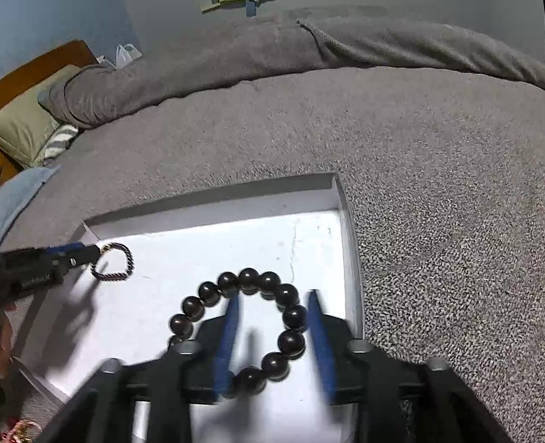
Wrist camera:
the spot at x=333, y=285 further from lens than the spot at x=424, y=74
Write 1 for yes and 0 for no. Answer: 0
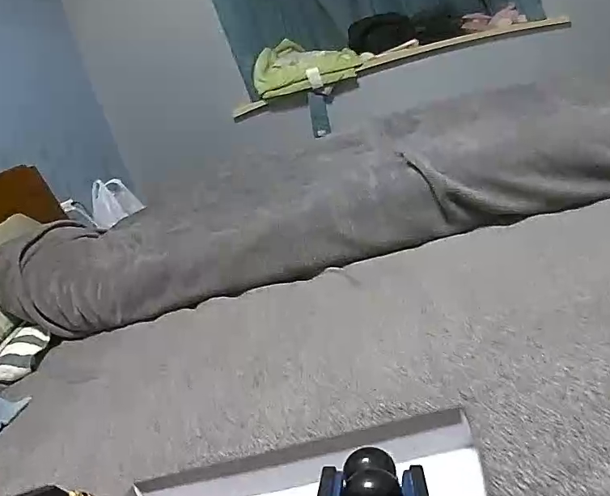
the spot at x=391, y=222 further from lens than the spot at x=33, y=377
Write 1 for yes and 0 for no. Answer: 0
